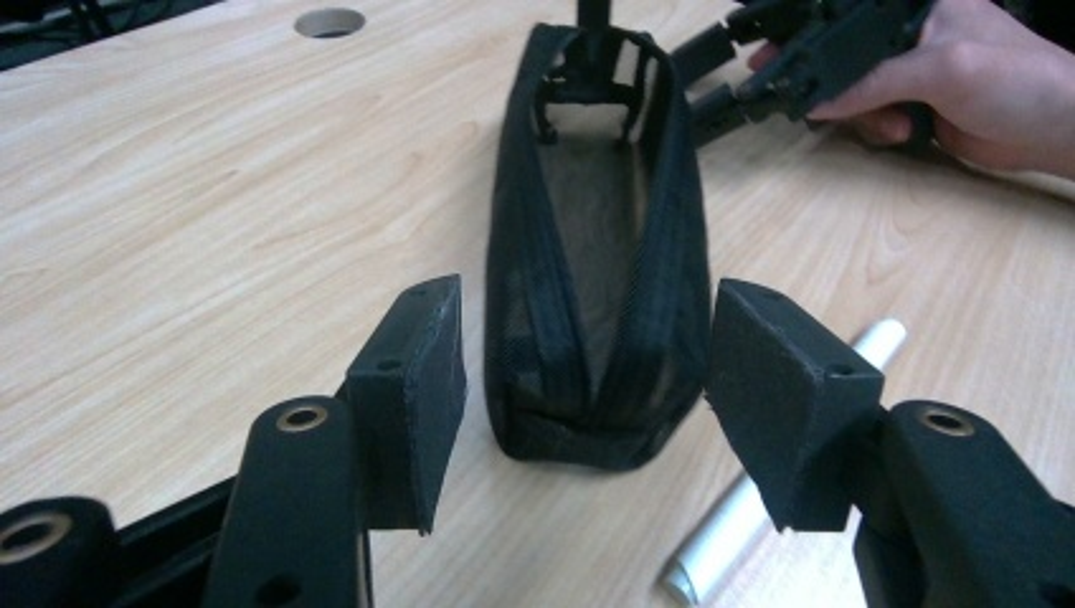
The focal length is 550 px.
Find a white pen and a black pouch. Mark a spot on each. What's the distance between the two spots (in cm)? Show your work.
White pen: pixel (726, 538), depth ≈ 16.7 cm
Black pouch: pixel (599, 259), depth ≈ 25.1 cm
Gap across the image ≈ 9.6 cm
Depth gap = 25.1 - 16.7 = 8.4 cm
Straight-line distance = sqrt(gap across the image^2 + depth gap^2) = sqrt(9.6^2 + 8.4^2) = 12.8 cm
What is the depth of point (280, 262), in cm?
24.2
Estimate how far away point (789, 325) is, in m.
0.085
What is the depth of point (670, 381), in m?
0.149
